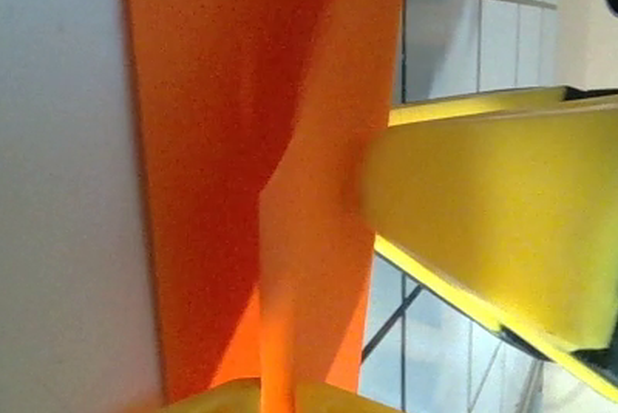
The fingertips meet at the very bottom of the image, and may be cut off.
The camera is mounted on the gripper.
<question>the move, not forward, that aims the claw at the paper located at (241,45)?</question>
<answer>0.006 metres to the left and 0.049 metres up</answer>
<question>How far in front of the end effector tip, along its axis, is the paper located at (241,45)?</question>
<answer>0.030 metres</answer>
